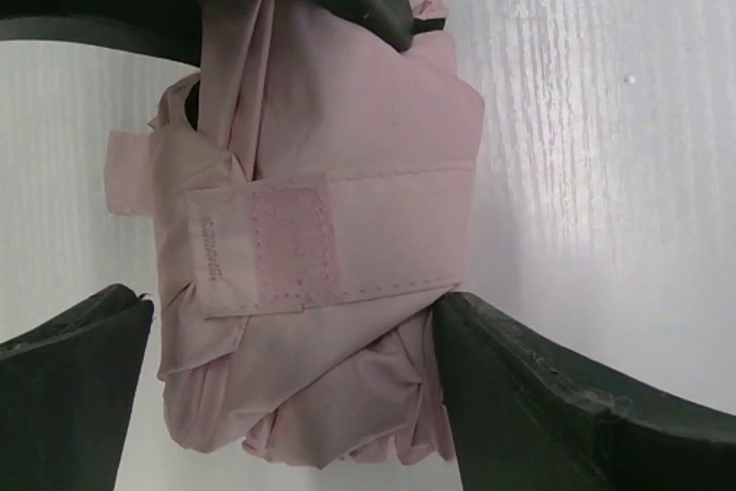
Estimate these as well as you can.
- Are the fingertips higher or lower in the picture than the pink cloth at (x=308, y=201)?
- lower
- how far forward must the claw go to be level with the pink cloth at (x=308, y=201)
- 15mm
